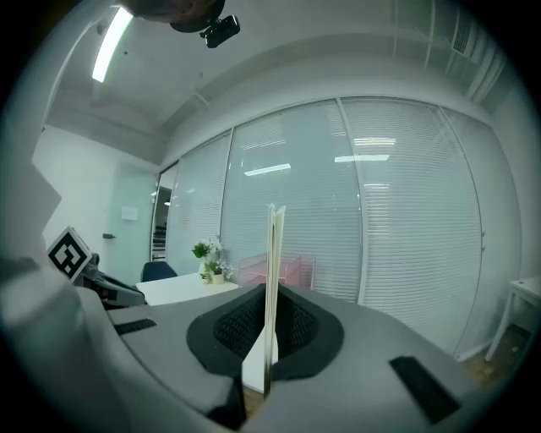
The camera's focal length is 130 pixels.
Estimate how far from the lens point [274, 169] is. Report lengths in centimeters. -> 99.6 centimeters
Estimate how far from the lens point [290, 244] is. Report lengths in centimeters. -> 84.1 centimeters
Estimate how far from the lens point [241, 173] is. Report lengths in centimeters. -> 113.8 centimeters
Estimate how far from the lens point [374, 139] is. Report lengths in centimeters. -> 70.1 centimeters
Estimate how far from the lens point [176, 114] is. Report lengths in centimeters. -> 204.0 centimeters
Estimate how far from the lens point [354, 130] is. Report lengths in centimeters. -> 77.1 centimeters
